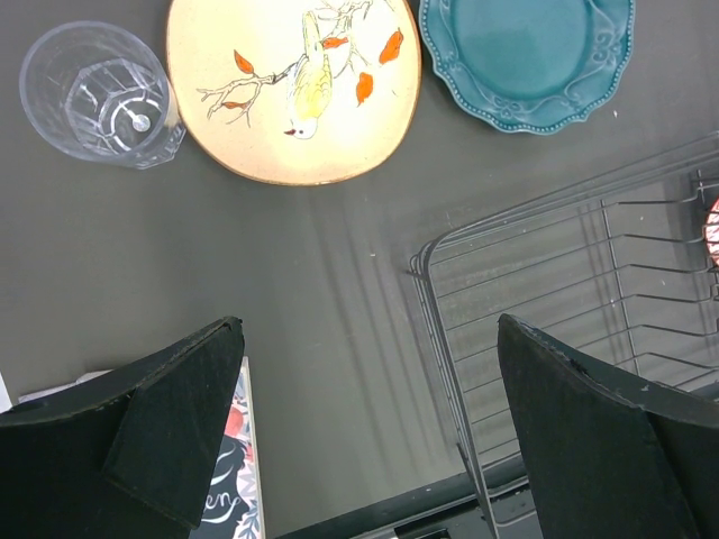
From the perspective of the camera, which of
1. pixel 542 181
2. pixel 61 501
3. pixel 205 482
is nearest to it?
pixel 61 501

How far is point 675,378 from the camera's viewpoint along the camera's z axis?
457mm

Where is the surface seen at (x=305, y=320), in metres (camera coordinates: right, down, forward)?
(-0.053, 0.044, 0.386)

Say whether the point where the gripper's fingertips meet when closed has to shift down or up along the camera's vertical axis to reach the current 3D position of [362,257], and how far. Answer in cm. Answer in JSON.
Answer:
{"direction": "up", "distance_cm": 3.0}

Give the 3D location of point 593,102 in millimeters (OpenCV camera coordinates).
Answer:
(207, -152, 394)

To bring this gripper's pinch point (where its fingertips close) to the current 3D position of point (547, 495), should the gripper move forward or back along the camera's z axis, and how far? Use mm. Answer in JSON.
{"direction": "back", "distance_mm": 42}

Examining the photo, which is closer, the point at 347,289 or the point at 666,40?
the point at 347,289

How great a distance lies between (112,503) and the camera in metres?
0.08

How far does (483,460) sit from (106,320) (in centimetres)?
36.6

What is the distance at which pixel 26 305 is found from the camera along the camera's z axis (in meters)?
0.35

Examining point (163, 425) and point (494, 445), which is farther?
point (494, 445)

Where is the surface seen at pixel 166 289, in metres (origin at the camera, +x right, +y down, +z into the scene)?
(-0.165, 0.016, 0.364)

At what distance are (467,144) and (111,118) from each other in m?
0.30

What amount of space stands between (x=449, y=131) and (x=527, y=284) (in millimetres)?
162

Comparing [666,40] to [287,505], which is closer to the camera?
[287,505]

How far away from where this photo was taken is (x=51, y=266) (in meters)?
0.35

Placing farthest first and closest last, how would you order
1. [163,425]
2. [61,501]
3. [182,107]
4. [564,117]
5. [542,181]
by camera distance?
[542,181] > [564,117] > [182,107] > [163,425] > [61,501]

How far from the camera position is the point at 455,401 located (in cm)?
32.2

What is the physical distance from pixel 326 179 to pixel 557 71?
0.24m

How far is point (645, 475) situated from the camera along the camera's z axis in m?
0.07

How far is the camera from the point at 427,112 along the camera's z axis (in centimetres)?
39.3

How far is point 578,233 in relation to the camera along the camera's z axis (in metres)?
0.43

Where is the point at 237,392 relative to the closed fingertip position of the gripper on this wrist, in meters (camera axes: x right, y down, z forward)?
(-0.101, 0.076, 0.193)

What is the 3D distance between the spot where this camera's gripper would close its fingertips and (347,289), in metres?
0.24

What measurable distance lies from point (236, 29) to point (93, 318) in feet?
0.86

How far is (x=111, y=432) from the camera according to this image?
76 millimetres

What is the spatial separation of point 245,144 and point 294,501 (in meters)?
0.32
